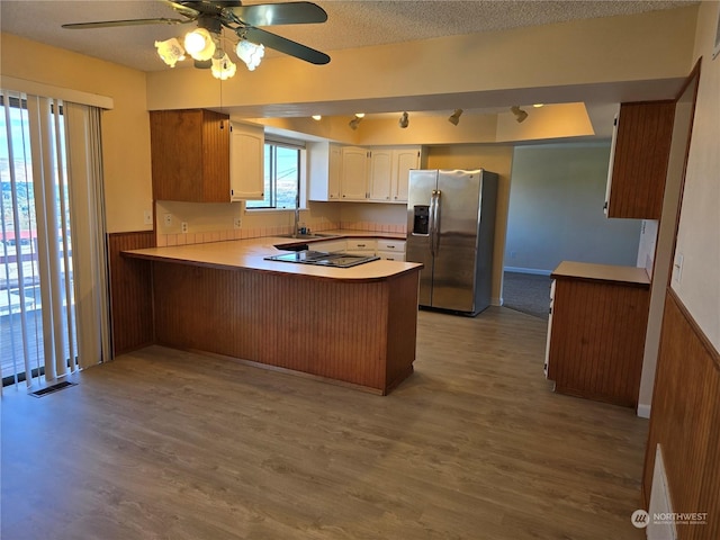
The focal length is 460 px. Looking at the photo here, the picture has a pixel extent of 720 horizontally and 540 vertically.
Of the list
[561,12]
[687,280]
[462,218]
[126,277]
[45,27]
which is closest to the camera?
[687,280]

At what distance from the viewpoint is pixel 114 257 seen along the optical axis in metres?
3.74

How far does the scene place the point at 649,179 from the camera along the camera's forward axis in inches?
114

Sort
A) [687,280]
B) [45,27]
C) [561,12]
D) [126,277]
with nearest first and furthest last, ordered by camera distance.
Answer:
[687,280] → [561,12] → [45,27] → [126,277]

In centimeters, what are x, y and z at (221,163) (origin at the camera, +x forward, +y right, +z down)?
(402, -122, -94)

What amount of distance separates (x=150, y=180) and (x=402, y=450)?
3.06 metres

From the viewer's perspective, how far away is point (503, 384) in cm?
352

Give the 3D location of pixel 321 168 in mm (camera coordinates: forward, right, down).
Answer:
(6062, -514, -1350)

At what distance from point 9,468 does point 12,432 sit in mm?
409

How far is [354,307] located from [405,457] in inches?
45.2

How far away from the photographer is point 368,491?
2.20 meters

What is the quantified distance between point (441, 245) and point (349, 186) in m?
1.63

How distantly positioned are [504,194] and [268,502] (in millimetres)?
4790

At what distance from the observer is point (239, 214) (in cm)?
498

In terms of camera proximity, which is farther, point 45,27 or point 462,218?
point 462,218

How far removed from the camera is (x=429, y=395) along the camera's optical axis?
3291 mm

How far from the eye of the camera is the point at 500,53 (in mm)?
2666

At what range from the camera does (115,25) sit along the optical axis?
6.57 ft

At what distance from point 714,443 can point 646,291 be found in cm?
219

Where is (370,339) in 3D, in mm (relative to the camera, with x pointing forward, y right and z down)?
(3279, 77, 496)

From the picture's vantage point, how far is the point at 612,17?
240 centimetres

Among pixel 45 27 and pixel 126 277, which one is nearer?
pixel 45 27
